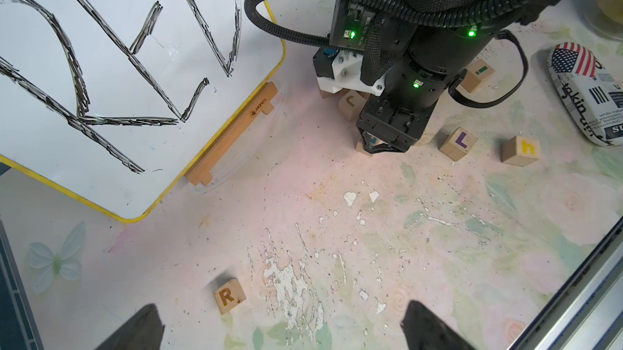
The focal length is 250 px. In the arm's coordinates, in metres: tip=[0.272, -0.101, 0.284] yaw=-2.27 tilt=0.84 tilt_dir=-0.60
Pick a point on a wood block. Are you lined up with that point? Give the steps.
Wood block: pixel (229, 294)
Going straight down, the gripper lands at: (304, 276)
Error right in the picture ≈ -0.099 m
Error up in the picture ≈ -0.019 m
Picture right, in the arm's axes = (cos(yaw), sin(yaw)) = (cos(-2.27), sin(-2.27)) = (-0.644, -0.765)
Picture up, in the arm's axes = (-sin(yaw), cos(yaw)) = (0.765, -0.644)
Move = error right × picture right + error up × picture up = -0.099 × (-0.644, -0.765) + (-0.019) × (0.765, -0.644) = (0.049, 0.088) m
New position = tip + move = (0.272, -0.101) + (0.049, 0.088) = (0.321, -0.013) m
Distance to move = √(0.049² + 0.088²) = 0.101 m
Lined up (within 0.02 m)? 0.101 ≥ 0.02, so no
